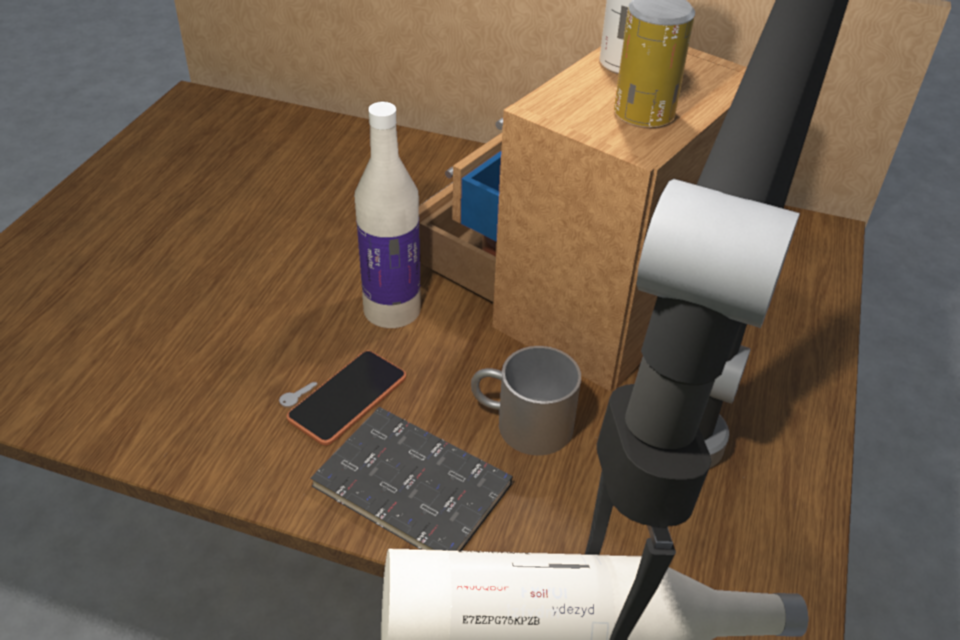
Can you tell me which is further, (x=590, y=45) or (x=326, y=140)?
(x=326, y=140)

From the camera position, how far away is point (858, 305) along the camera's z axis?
1270 millimetres

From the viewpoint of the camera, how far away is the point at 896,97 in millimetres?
1318

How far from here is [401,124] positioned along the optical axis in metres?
1.63

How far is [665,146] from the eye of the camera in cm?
95.5

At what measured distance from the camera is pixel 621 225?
0.98 metres

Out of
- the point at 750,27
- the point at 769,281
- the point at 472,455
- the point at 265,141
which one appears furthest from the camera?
the point at 265,141

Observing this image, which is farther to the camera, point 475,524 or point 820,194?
point 820,194

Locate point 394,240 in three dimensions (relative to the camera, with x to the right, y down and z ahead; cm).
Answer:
(-10.3, -9.6, 111.4)

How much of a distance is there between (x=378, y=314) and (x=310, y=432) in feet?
0.65

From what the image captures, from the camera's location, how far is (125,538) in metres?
1.78

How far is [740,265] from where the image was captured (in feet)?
1.50

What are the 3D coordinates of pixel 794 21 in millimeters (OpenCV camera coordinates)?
(202, -192, 595)

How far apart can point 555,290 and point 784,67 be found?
56.2 centimetres

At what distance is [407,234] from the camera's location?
1.12 m

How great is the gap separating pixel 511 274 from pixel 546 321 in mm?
72

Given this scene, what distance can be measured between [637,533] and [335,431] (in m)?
0.36
